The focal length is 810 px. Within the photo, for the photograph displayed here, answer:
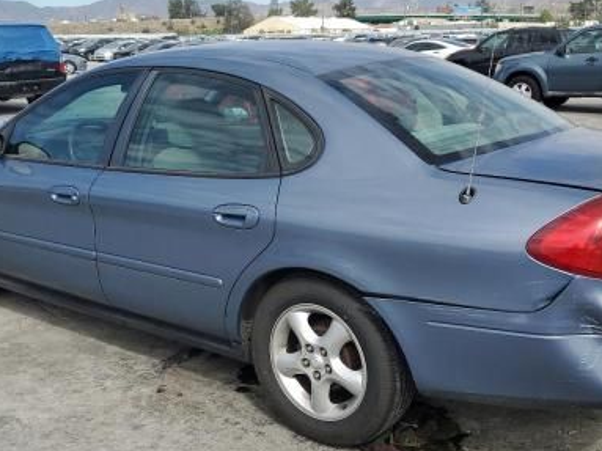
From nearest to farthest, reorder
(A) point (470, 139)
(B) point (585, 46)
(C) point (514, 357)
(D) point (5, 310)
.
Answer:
(C) point (514, 357)
(A) point (470, 139)
(D) point (5, 310)
(B) point (585, 46)

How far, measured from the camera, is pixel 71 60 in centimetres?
2662

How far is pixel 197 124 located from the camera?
3605mm

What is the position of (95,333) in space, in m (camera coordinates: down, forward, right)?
(0.61, 4.56, -1.16)

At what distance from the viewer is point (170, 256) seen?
3570 mm

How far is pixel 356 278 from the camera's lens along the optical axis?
2.97m

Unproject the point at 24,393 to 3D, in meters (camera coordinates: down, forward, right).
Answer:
(0.80, 3.82, -1.31)

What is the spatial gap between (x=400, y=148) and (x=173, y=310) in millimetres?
1307

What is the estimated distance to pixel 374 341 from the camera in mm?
2997

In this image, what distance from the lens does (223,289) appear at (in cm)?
340

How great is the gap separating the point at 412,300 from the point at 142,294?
4.68 feet

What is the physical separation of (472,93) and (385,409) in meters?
1.53

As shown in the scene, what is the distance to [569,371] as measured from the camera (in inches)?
105

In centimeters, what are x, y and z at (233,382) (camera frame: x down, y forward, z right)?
(75, 388, -32)

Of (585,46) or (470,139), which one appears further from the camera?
(585,46)

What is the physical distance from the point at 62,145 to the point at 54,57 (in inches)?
533

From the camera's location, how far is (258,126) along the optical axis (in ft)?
11.1

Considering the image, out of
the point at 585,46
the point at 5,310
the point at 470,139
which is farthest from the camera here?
the point at 585,46

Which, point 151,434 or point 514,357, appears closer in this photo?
point 514,357

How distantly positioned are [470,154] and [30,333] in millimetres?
2773

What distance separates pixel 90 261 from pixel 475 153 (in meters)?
1.93

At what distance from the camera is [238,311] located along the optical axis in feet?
11.2
